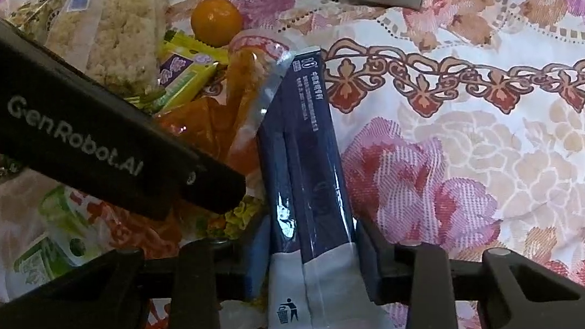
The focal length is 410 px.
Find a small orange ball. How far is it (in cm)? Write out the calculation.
Location: (216, 21)
Opposite edges: (198, 39), (232, 3)
Span in pixels = √((232 - 198)² + (39 - 3)²) = 50 px
True span ≈ 3.2 cm
Depth = focal length · true span / span in pixels = 410 · 3.2 / 50 = 26.2 cm
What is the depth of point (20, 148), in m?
0.064
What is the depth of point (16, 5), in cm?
29.7
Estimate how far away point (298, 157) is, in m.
0.163
